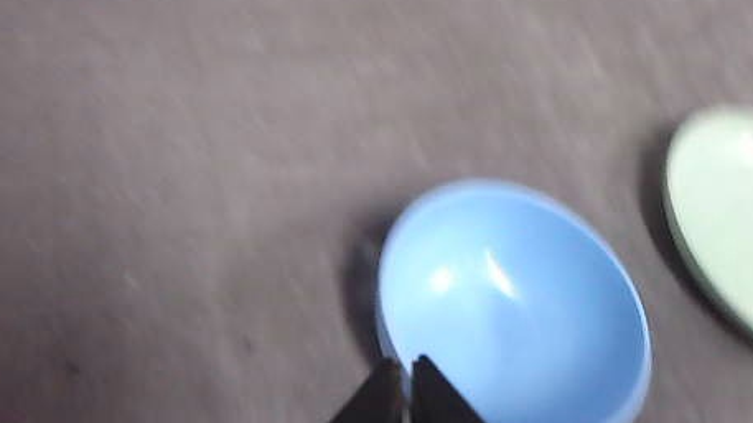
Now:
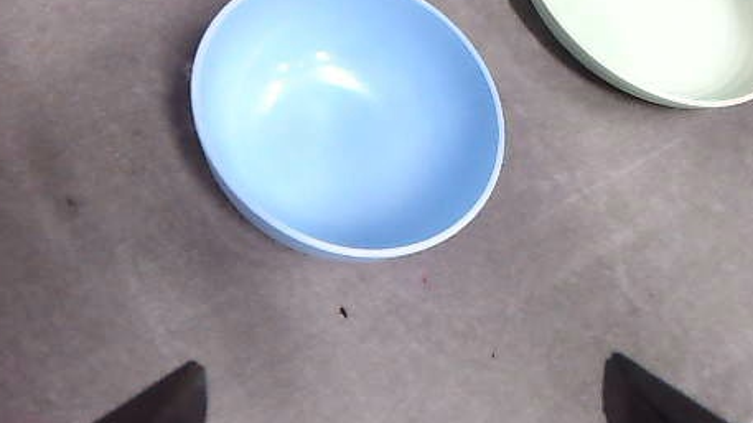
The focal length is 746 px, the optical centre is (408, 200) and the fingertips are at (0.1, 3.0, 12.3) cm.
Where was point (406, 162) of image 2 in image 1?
[551, 370]
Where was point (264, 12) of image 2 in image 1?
[448, 214]
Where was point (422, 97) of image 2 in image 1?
[574, 314]
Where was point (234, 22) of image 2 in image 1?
[423, 219]
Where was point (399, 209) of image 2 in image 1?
[546, 412]
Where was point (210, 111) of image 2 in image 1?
[389, 289]
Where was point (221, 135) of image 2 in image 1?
[396, 314]
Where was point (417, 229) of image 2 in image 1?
out of view
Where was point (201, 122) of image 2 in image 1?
[385, 297]
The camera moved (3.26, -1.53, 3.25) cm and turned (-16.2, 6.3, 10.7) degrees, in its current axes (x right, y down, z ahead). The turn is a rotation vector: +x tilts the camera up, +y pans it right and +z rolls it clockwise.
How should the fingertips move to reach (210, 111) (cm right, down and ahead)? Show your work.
Same point in image 1: (389, 289)
Lens distortion: small
Corrected for the turn = (389, 289) rotated by (16.2, -6.3, -10.7) degrees = (303, 87)
Shift in x = 303 − 210 = 93 px
Pixels from centre = 303 − 408 = -105 px
Depth = (focal length × move right − pixels from centre × move ahead) / shift = (746 × 3.26 − (-105) × 3.25) / 93 = (2431.96 − (-341.25)) / 93 = 2773.21 / 93 = 29.8 cm
Right of the camera = (x − centre x) × depth / focal length = (210 − 408) × 29.8 / 746 = -7.9 cm
Down from the camera = (y − centre y) × depth / focal length = (111 − 200) × 29.8 / 746 = -3.6 cm
Offset = (right, down, depth) − fingertips = (-7.9, -3.6, 29.8) − (0.1, 3.0, 12.3) = (-8.0, -6.6, 17.5) cm
Is that point where the fingertips would close? no
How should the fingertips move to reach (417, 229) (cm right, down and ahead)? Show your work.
Same point in image 1: out of view, so can't triangulate
Depth by eye ≈ 32.4 cm
Right of the camera = (x − centre x) × depth / focal length = (417 − 408) × 32.4 / 746 = 0.4 cm
Down from the camera = (y − centre y) × depth / focal length = (229 − 200) × 32.4 / 746 = 1.3 cm
Offset = (right, down, depth) − fingertips = (0.4, 1.3, 32.4) − (0.1, 3.0, 12.3) = (0.3, -1.7, 20.1) cm
Is that point where the fingertips would close? no
